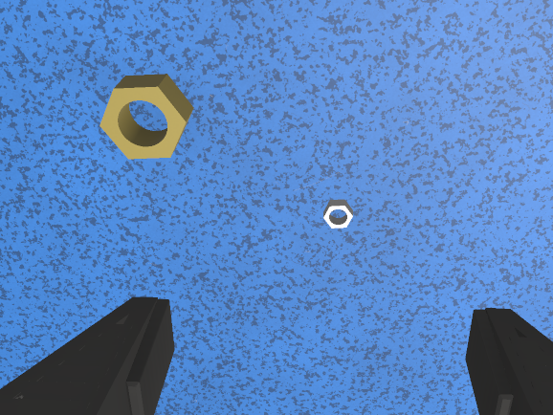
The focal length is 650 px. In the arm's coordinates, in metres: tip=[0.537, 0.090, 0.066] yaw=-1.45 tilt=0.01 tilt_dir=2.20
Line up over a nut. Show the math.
Nut: at (338, 221)
Spot straight below the gripper: (328, 94)
Gap right in the picture ≈ 0.005 m
Gap up in the picture ≈ -0.050 m
Picture right, in the arm's axes = (cos(yaw), sin(yaw)) = (cos(-1.45), sin(-1.45)) = (0.121, -0.993)
Picture up, in the arm's axes = (-sin(yaw), cos(yaw)) = (0.993, 0.121)
Move = gap right × picture right + gap up × picture up = 0.005 × (0.121, -0.993) + (-0.050) × (0.993, 0.121) = (-0.049, -0.011) m
Target = tip + move = (0.537, 0.090) + (-0.049, -0.011) = (0.488, 0.079) m
Length of the move = √((-0.049)² + (-0.011)²) = 0.050 m
Already lined up (within 0.02 m)? 0.050 ≥ 0.02, so no
